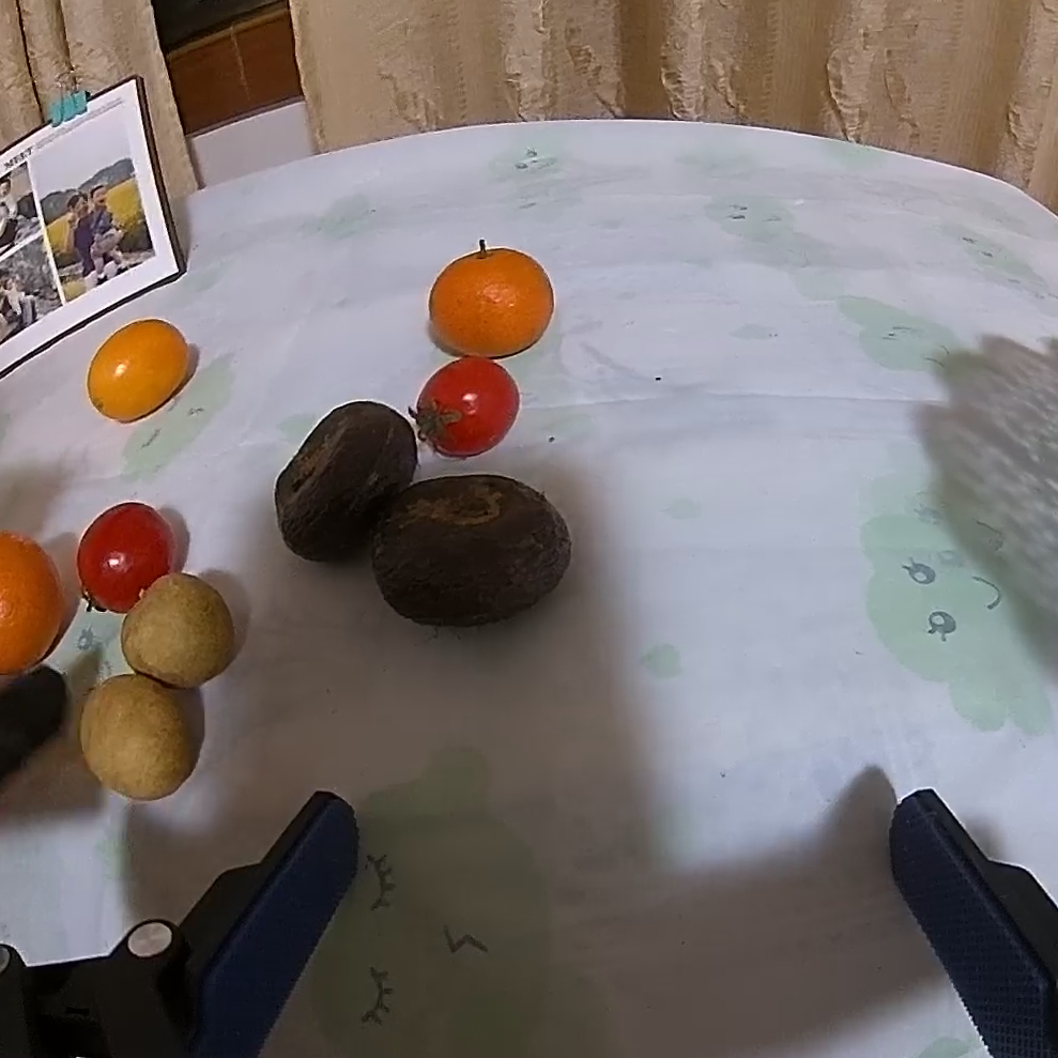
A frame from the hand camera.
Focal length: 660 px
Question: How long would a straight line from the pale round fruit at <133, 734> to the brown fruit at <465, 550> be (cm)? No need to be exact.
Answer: 8

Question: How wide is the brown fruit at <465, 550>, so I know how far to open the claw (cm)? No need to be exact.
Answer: 4

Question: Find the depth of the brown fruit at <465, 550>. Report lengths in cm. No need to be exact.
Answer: 12

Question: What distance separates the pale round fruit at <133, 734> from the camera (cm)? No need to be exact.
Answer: 10

